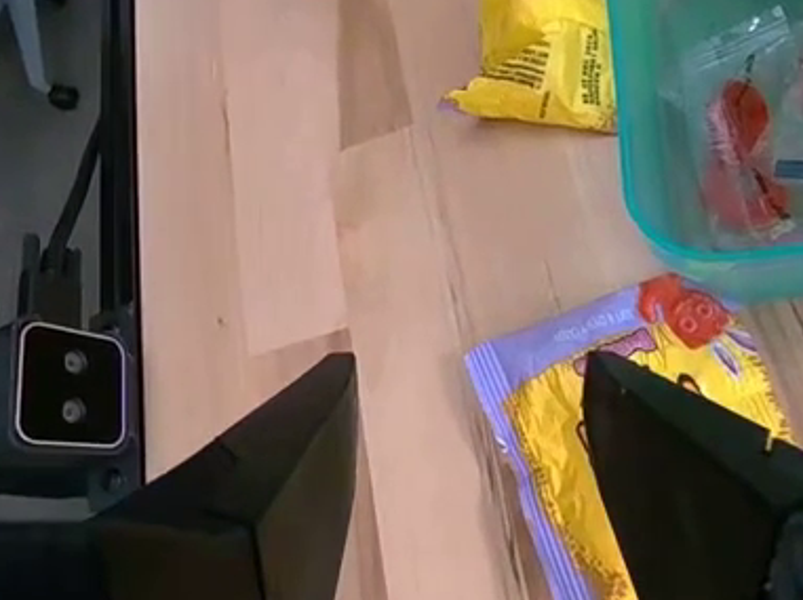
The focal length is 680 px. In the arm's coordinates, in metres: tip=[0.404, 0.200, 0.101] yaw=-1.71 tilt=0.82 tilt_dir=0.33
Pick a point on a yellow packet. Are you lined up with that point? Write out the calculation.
Yellow packet: at (568, 453)
Where the gripper would land if lowered straight down: (609, 440)
Gap right in the picture ≈ -0.009 m
Gap up in the picture ≈ -0.004 m
Picture right, in the arm's axes = (cos(yaw), sin(yaw)) = (cos(-1.71), sin(-1.71)) = (-0.139, -0.990)
Picture up, in the arm's axes = (-sin(yaw), cos(yaw)) = (0.990, -0.139)
Move = gap right × picture right + gap up × picture up = -0.009 × (-0.139, -0.990) + (-0.004) × (0.990, -0.139) = (-0.003, 0.009) m
Goal = tip + move = (0.404, 0.200) + (-0.003, 0.009) = (0.401, 0.209) m
Distance to move = √((-0.003)² + 0.009²) = 0.009 m
Lined up (within 0.02 m)? 0.009 < 0.02, so yes
